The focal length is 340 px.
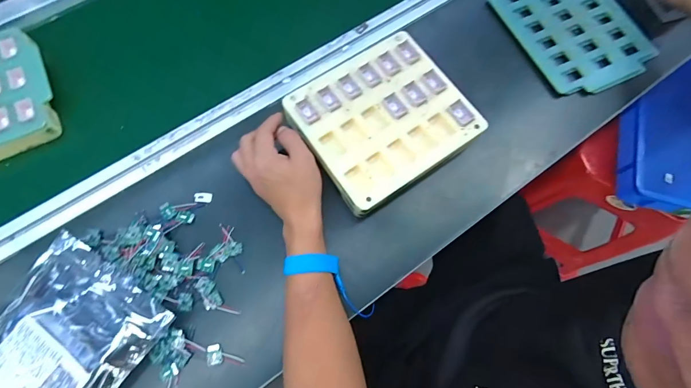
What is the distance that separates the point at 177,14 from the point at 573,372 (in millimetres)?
881

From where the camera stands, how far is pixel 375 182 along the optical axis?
0.408 m

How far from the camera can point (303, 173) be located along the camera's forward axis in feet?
1.303

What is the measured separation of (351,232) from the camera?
17.53 inches

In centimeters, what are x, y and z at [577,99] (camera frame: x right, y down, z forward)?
(34.3, -14.0, 51.0)

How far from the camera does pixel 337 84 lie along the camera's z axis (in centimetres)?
44.2

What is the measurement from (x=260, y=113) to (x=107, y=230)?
0.245 meters

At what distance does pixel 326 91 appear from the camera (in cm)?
43.8

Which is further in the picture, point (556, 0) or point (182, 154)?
point (556, 0)

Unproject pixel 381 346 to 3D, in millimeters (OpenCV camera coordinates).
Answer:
(52, 219, 494)

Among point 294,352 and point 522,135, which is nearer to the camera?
point 294,352

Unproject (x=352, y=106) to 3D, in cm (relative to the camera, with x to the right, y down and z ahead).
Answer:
(0.9, -11.0, 43.4)

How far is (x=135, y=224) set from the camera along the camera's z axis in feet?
1.377

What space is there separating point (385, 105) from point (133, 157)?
13.29 inches

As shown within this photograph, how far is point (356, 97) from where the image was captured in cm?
43.9

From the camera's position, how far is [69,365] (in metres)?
0.347

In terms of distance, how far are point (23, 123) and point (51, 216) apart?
5.31 inches

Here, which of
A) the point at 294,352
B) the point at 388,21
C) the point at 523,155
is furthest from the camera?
the point at 388,21

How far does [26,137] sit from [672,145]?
1153mm

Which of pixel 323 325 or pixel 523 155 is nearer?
pixel 323 325

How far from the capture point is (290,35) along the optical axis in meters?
1.229

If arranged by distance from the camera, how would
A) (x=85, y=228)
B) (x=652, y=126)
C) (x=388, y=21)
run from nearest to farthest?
1. (x=85, y=228)
2. (x=388, y=21)
3. (x=652, y=126)

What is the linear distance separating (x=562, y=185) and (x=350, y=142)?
2.098ft
